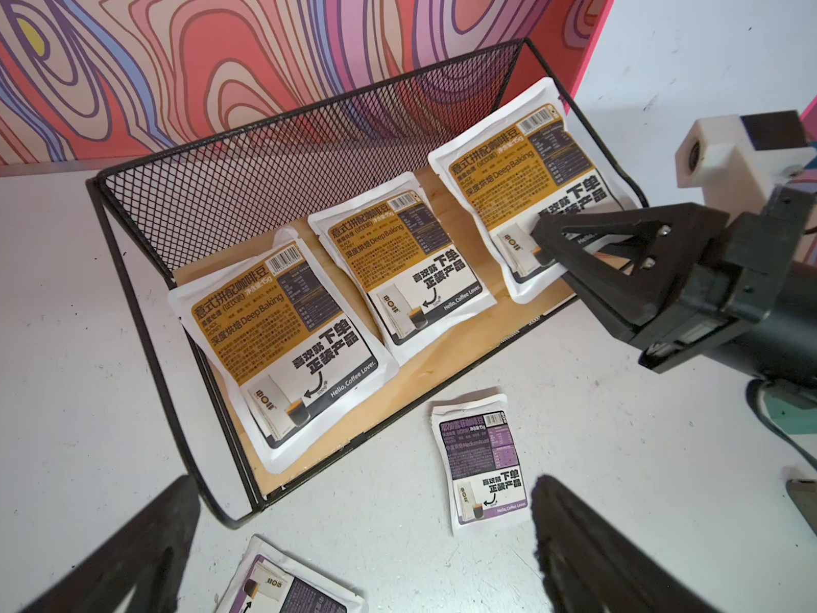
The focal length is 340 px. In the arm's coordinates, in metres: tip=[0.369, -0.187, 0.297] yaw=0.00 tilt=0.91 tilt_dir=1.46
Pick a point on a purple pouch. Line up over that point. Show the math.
Purple pouch: pixel (482, 461)
Spot straight below the gripper: (321, 477)
Error right in the picture ~ 0.171 m
Error up in the picture ~ 0.014 m
Picture right, in the arm's axes = (cos(yaw), sin(yaw)) = (cos(0.00), sin(0.00)) = (1.000, 0.000)
Picture up, in the arm's axes = (-sin(yaw), cos(yaw)) = (0.000, 1.000)
Move = error right * picture right + error up * picture up = 0.171 * (1.000, 0.000) + 0.014 * (0.000, 1.000) = (0.171, 0.014) m
Target = tip + move = (0.369, -0.187) + (0.171, 0.014) = (0.540, -0.173) m
Length of the move = sqrt(0.171**2 + 0.014**2) = 0.172 m
Lined up to begin with (within 0.02 m)? 0.172 >= 0.02, so no
